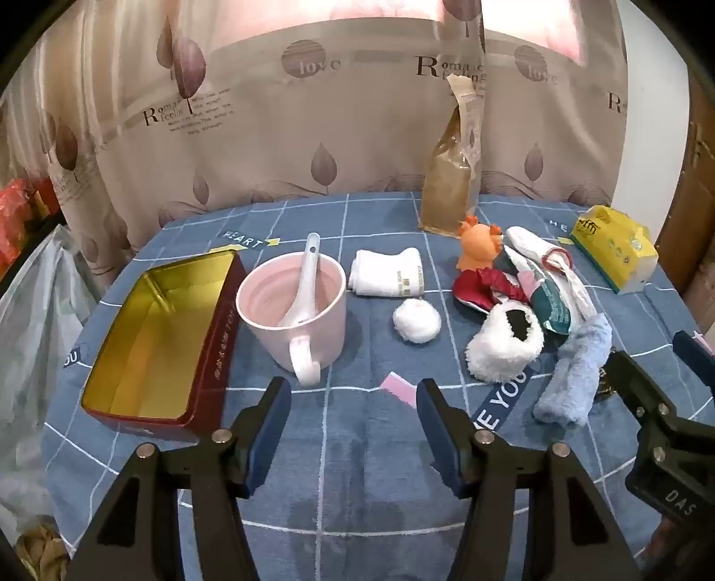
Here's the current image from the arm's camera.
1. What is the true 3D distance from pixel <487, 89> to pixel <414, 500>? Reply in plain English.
The distance separating pixel <487, 89> and pixel <414, 500> is roughly 0.593 meters.
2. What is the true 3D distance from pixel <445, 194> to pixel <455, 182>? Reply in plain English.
The distance separating pixel <445, 194> and pixel <455, 182> is roughly 0.025 meters.
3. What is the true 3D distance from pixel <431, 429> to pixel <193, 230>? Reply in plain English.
The distance separating pixel <431, 429> and pixel <193, 230> is roughly 0.584 meters.
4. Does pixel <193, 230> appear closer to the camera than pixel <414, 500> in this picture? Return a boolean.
false
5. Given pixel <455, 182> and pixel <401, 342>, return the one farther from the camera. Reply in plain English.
Of pixel <455, 182> and pixel <401, 342>, the more distant from the viewpoint is pixel <455, 182>.
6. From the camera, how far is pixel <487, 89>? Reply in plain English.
Along the camera's viewing axis, pixel <487, 89> is 0.331 meters out.
